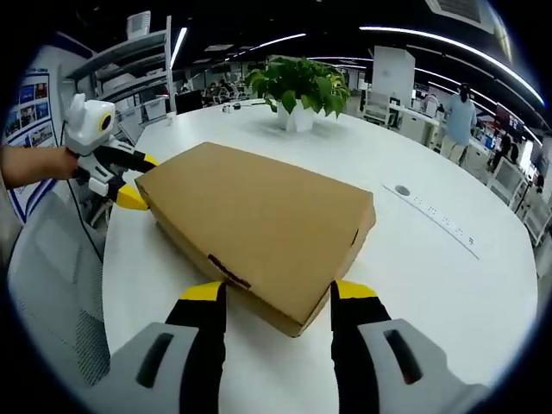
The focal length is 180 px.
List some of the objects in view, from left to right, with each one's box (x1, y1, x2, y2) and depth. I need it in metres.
- gray mesh chair: [118, 119, 144, 145]; 0.798 m
- green potted plant: [245, 58, 350, 132]; 0.504 m
- gray mesh chair: [364, 91, 390, 126]; 2.490 m

